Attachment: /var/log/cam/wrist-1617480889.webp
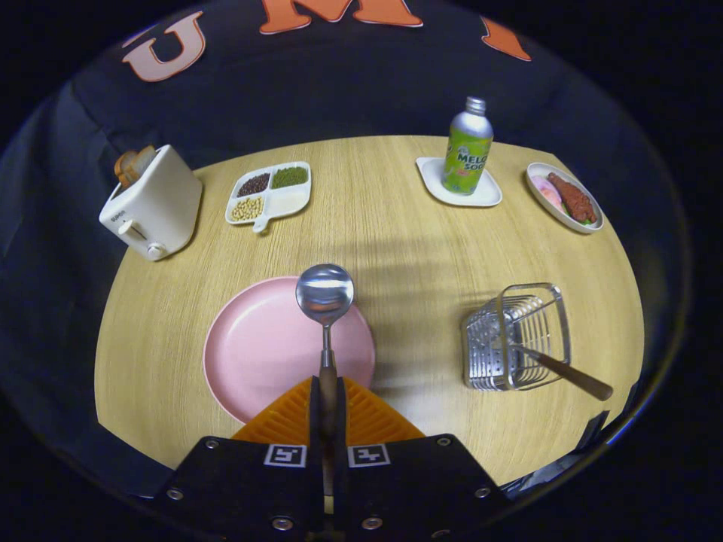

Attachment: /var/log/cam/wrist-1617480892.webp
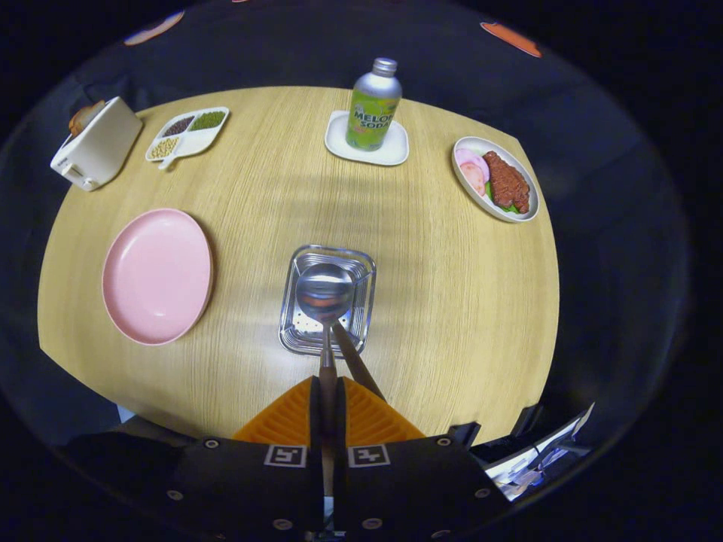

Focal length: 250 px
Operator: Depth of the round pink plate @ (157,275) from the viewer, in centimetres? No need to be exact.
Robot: 26
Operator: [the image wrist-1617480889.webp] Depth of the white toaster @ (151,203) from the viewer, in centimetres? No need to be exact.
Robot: 27
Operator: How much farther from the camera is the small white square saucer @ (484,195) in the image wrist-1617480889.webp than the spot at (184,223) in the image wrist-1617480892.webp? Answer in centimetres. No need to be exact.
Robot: 10
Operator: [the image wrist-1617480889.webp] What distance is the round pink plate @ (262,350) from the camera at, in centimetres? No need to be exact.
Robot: 27
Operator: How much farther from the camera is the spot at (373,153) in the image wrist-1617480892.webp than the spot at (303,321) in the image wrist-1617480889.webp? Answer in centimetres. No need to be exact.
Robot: 7
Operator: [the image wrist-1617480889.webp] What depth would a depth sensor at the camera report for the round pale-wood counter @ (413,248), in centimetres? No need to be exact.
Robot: 33
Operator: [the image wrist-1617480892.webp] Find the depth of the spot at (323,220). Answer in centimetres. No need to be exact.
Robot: 32
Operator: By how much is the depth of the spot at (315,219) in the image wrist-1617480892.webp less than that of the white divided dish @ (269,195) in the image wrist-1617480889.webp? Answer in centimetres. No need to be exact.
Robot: 7
